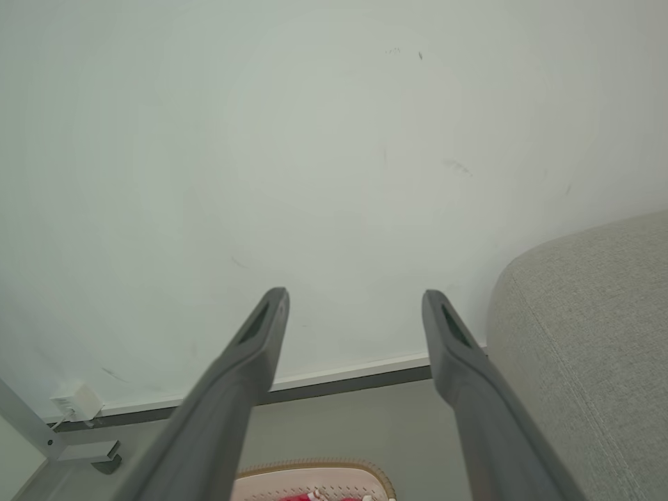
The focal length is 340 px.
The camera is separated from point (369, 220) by 59.1 centimetres.
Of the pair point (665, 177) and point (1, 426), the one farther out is point (1, 426).
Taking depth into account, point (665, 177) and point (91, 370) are 127.8 centimetres apart.
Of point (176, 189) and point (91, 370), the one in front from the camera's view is point (176, 189).
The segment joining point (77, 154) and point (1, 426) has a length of 62.8 centimetres.
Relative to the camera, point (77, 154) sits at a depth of 63.0 centimetres.
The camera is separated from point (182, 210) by 64.2 centimetres.
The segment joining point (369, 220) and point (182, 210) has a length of 34.0 centimetres.
